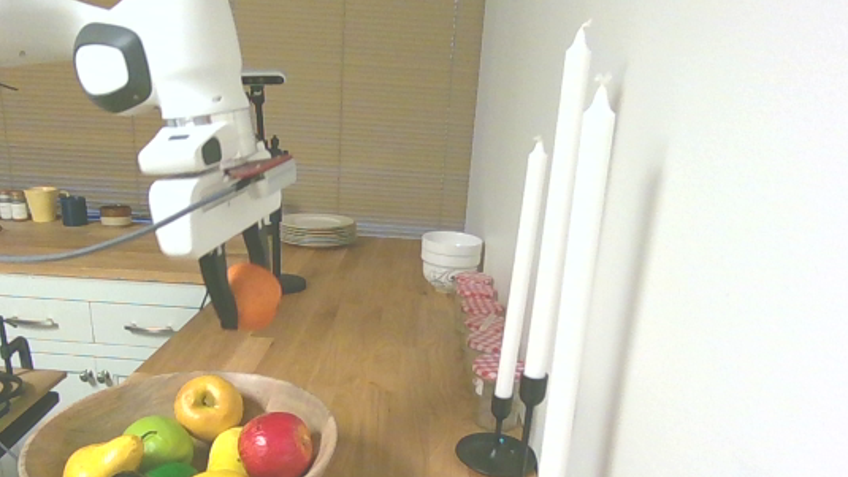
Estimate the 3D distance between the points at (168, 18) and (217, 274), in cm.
24.8
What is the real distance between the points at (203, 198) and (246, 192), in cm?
7.8
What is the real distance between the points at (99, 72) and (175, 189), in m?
0.152
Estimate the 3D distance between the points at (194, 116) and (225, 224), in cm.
11.0
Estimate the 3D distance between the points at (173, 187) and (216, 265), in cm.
10.1
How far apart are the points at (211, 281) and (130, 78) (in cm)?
21.2
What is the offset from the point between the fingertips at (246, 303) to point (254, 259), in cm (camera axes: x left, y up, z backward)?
-0.7, 5.3, -1.1
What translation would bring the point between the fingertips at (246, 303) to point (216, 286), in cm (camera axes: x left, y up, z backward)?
2.1, 1.8, 5.6
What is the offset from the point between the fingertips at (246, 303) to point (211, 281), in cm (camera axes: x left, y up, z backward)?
2.6, 2.3, 5.8
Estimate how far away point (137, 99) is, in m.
0.620
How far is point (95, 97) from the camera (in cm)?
63.2
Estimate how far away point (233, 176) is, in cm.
66.4
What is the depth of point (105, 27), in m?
0.596
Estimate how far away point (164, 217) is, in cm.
59.1
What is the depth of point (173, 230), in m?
0.592
